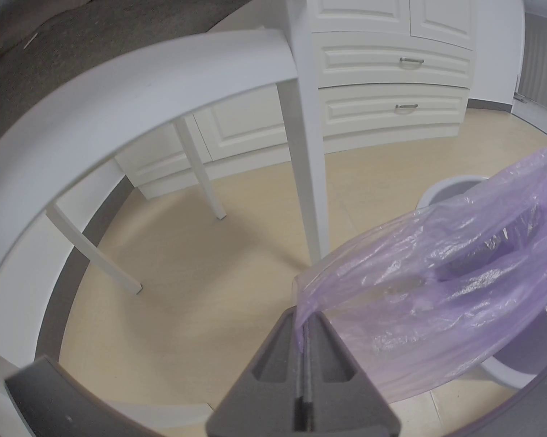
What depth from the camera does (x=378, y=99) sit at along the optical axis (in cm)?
54.9

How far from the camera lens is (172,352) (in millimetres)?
318

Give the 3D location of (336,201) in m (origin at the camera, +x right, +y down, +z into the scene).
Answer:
(0.179, -0.048, 0.512)

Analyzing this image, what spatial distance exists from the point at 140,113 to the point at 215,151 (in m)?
0.665

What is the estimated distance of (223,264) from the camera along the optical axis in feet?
1.481

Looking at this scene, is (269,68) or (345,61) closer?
(269,68)

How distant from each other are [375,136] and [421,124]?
23.6cm

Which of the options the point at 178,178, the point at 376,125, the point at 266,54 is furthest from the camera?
the point at 178,178

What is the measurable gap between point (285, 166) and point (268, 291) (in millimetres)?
495

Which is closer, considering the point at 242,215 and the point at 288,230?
the point at 288,230

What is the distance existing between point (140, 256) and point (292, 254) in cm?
50.0

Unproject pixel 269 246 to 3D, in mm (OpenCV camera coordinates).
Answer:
(-11, 68, 456)

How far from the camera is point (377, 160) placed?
0.613 metres

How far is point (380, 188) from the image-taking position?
0.504 m

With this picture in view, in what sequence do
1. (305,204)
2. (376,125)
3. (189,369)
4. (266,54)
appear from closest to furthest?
(266,54)
(305,204)
(189,369)
(376,125)

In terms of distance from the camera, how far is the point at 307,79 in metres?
0.120

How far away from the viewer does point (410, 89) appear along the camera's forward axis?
0.502 m

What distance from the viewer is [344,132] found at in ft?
2.154

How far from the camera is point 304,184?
0.192 metres

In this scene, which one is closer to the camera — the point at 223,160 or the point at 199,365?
the point at 199,365

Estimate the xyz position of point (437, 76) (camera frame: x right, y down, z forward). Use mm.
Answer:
(625, -571, 442)

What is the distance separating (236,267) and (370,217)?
359mm

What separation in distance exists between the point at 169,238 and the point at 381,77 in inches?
35.66
